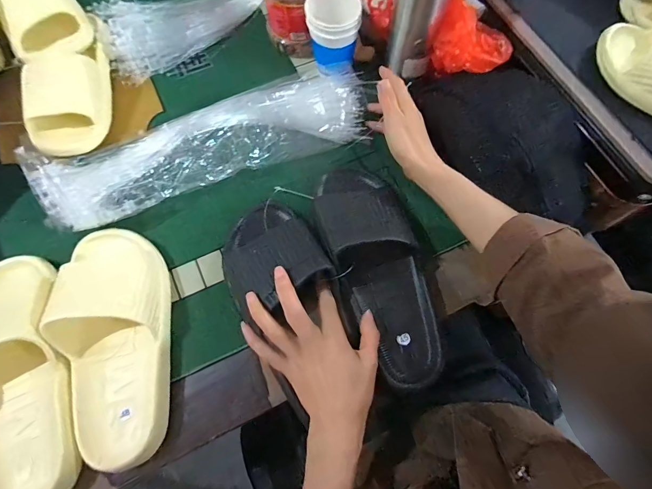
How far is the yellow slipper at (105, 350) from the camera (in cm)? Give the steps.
Edge pixels: (107, 229), (102, 472)
True size across the line of sight: about 25.4 cm
Apparent size = sqrt((107 - 102)^2 + (472 - 229)^2) = 243 px
Focal length: about 360 px
Distance from the camera = focal length * true size / apparent size = 360 * 25.4 / 243 = 37.6 cm
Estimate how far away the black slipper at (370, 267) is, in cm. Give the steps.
Edge pixels: (354, 168), (415, 391)
True size across the line of sight: about 26.4 cm
Apparent size = sqrt((415 - 354)^2 + (391 - 168)^2) = 231 px
Distance from the camera = focal length * true size / apparent size = 360 * 26.4 / 231 = 41.1 cm
